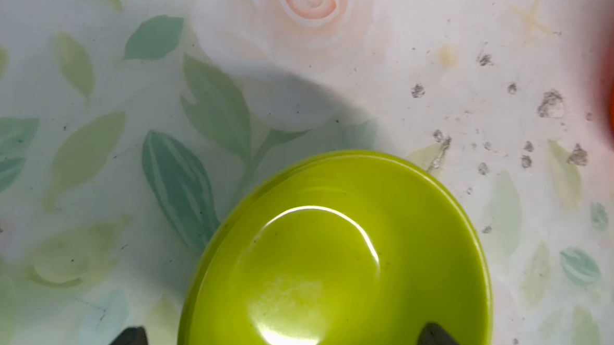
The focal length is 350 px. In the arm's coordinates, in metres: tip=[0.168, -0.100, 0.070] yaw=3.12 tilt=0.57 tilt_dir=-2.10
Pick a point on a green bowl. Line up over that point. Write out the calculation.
Green bowl: at (345, 257)
Going straight down, the gripper lands at: (242, 264)
Offset right in the picture ≈ 0.047 m
Offset up in the picture ≈ -0.001 m
Picture right, in the arm's axes = (cos(yaw), sin(yaw)) = (cos(3.12), sin(3.12)) = (-1.000, 0.022)
Picture up, in the arm's axes = (-sin(yaw), cos(yaw)) = (-0.022, -1.000)
Move = offset right · picture right + offset up · picture up = 0.047 · (-1.000, 0.022) + (-0.001) · (-0.022, -1.000) = (-0.047, 0.002) m
Target = tip + move = (0.168, -0.100) + (-0.047, 0.002) = (0.121, -0.098) m
Distance to move = √((-0.047)² + 0.002²) = 0.047 m
Lined up before moving (within 0.02 m)? 0.047 ≥ 0.02, so no
